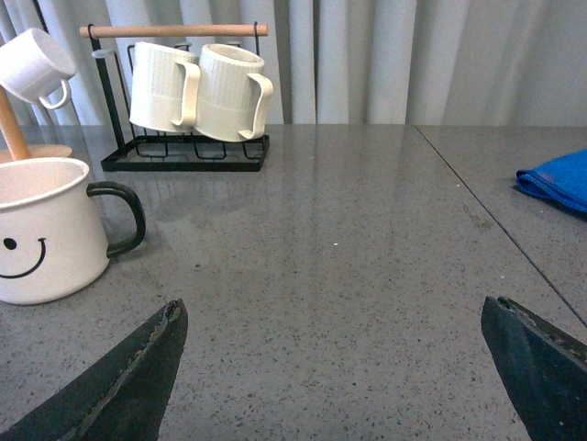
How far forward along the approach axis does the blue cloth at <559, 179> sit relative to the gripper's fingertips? 29.8 centimetres.
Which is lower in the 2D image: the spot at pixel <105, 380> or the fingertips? The spot at pixel <105, 380>.
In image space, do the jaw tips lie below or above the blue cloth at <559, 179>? Below.
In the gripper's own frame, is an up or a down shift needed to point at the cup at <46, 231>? Down.
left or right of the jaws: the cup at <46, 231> Left.
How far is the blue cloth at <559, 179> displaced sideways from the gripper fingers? 28.6 centimetres right.
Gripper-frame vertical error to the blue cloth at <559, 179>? 8.7 centimetres down.
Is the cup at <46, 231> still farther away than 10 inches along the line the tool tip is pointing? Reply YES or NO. NO.
